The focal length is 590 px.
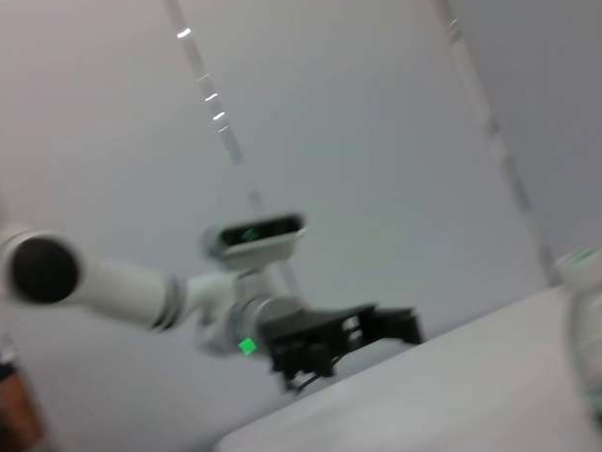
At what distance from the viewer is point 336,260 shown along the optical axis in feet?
2.979

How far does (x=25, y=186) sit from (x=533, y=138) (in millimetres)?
719

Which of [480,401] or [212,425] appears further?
[212,425]

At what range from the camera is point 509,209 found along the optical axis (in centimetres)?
95.9

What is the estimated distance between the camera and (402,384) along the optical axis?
0.793 metres

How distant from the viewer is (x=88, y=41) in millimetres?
833

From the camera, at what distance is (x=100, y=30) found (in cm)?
83.6

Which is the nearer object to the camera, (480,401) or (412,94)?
(480,401)

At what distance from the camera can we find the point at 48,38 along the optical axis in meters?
0.823

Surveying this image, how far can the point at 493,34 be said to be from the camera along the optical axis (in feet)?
2.800

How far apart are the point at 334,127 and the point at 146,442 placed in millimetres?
533

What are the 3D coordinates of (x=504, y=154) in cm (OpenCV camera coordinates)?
(32.5, -11.4, 94.5)

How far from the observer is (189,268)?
2.831 ft

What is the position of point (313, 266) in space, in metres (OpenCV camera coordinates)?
(0.019, 0.061, 0.901)

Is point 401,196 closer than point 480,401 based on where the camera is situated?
No

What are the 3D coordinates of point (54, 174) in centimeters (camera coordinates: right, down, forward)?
(-34.0, -7.1, 82.5)

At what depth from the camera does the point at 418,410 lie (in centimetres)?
69.2

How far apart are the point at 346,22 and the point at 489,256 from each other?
0.430m

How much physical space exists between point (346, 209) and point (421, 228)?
0.127 meters

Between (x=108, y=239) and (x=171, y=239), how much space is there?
8.5 centimetres

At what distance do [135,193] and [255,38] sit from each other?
28.7 centimetres
